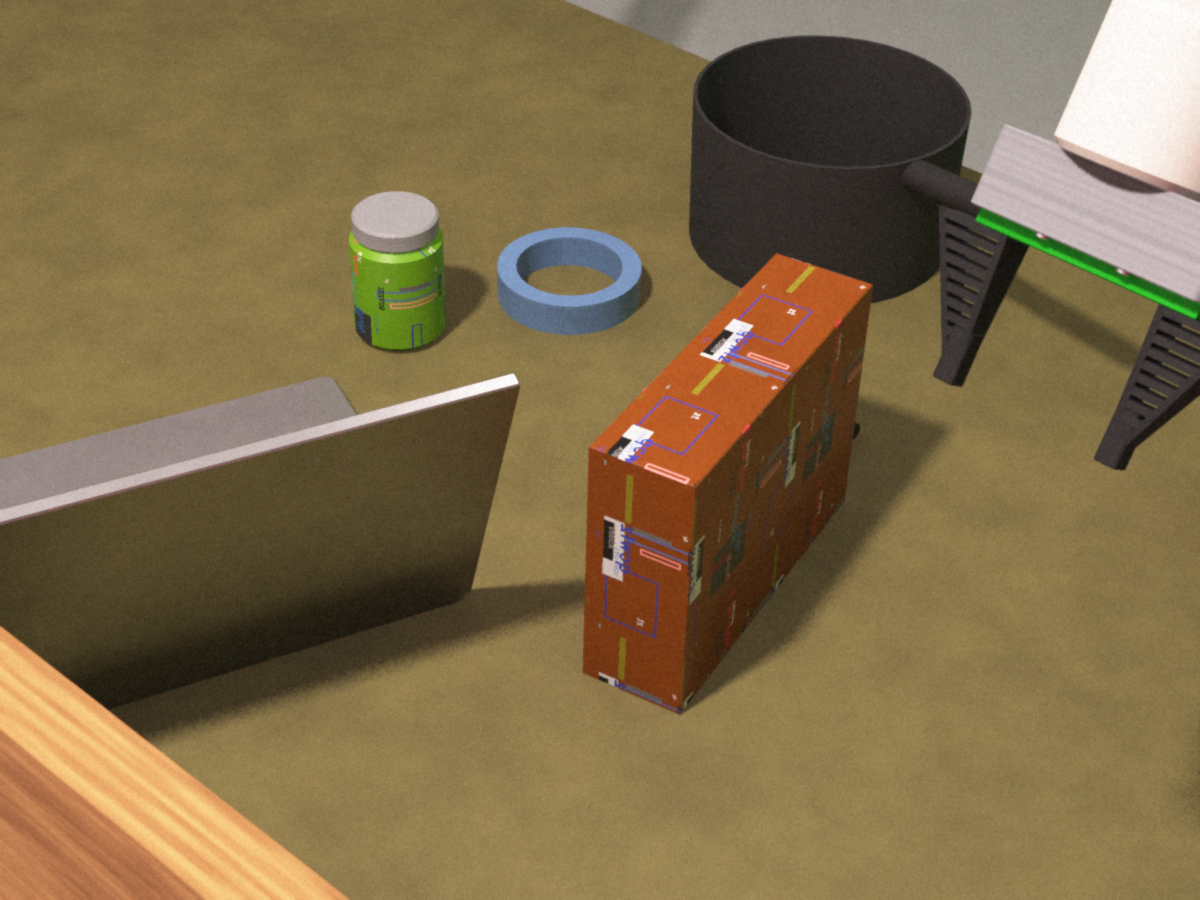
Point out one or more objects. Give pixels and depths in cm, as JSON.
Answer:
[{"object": "box", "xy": [720, 479], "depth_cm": 102.4}, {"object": "jar", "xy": [397, 271], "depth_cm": 131.5}]

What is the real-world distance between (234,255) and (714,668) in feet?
1.77

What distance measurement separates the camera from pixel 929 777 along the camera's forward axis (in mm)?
1065

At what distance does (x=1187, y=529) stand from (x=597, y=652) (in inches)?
15.56

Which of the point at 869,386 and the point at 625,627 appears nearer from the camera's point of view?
the point at 625,627

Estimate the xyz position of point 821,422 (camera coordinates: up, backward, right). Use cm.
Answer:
(1.6, -114.7, 12.8)

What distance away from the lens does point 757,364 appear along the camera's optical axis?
3.541 feet

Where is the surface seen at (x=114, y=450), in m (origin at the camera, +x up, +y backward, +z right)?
(0.000, -1.250, -0.307)

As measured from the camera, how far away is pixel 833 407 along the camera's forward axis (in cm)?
115.8

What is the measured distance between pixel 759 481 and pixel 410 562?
0.20 metres

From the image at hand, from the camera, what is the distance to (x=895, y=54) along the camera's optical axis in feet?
4.88

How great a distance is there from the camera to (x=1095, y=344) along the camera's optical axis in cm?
139.0

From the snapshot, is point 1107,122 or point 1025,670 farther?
point 1025,670

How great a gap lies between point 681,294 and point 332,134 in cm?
35.3

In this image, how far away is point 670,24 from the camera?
3.28 m

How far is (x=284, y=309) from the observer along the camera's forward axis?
1.40 metres

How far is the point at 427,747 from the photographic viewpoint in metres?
1.07

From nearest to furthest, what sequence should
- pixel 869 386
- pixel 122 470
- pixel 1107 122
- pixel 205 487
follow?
pixel 1107 122 → pixel 205 487 → pixel 122 470 → pixel 869 386
